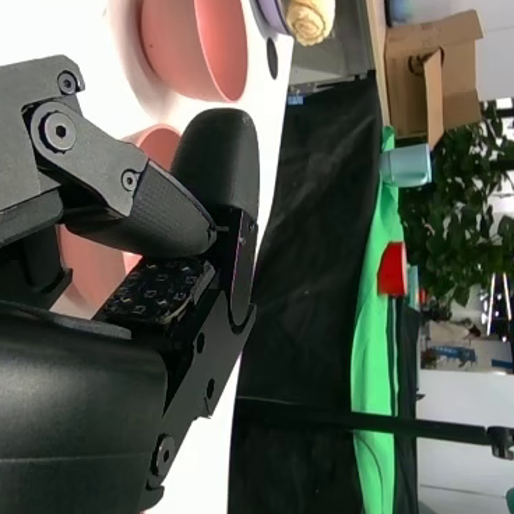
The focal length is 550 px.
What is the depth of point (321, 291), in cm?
89.7
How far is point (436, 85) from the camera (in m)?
1.642
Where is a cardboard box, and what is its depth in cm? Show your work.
Position in the image: (430, 57)
Edge pixels: (434, 21), (434, 144)
Size in pixels = 144 - 21 = 123 px
Physical size: about 36.8 cm
Distance from the camera = focal length * physical size / size in pixels = 550 * 36.8 / 123 = 164.6 cm
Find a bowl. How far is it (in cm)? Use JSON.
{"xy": [194, 41], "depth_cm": 37.1}
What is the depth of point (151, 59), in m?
0.411
